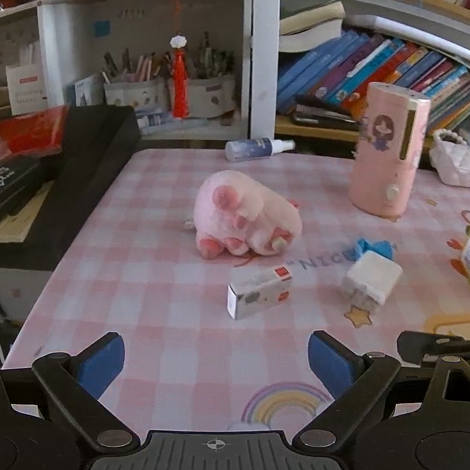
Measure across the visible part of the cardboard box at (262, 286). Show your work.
Physical size ≈ 5.6 cm
Edges: (227, 298), (292, 277)
Size in pixels = √((292 - 227)² + (298 - 277)²) = 68 px
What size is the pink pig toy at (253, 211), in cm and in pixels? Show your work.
Physical size ≈ 9.9 cm
Edges: (194, 216), (297, 209)
Size in pixels = √((297 - 194)² + (216 - 209)²) = 103 px
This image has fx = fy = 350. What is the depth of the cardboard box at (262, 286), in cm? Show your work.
Depth = focal length · physical size / size in pixels = 350 · 5.6 / 68 = 28.8 cm
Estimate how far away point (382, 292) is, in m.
0.272
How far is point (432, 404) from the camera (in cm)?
6.4
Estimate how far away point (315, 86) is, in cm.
56.8
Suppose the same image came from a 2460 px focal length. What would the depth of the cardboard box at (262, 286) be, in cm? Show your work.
Depth = focal length · physical size / size in pixels = 2460 · 5.6 / 68 = 202.6 cm
